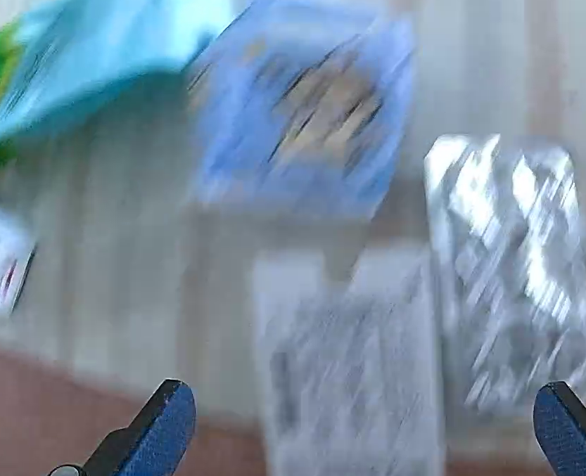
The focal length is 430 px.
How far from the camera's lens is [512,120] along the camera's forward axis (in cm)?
19.5

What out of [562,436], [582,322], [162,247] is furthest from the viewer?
[162,247]

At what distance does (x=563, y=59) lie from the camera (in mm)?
187

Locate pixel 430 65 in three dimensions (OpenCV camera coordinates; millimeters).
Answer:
(70, -93, 209)

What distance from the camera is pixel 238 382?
0.224 metres

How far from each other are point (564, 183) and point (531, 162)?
20mm

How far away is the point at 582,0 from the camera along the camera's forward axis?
0.184 meters

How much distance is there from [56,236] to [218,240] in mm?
134

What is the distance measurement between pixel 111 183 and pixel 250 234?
0.351ft

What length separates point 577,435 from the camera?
75mm

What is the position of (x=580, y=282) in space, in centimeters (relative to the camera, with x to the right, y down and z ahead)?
(14.0, 2.1, 17.8)

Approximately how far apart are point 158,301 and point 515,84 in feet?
0.760

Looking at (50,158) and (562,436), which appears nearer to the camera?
(562,436)

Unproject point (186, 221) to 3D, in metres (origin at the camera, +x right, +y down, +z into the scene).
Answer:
(-0.061, -0.009, 0.241)

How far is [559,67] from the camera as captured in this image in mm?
188

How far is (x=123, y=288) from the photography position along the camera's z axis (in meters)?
0.251

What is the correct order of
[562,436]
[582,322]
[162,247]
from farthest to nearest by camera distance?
[162,247] > [582,322] > [562,436]

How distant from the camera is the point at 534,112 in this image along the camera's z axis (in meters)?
0.191

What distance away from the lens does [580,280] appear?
178 millimetres

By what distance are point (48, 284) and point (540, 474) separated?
1.085 feet

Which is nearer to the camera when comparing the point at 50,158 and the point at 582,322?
the point at 582,322

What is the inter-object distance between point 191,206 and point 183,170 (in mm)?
23
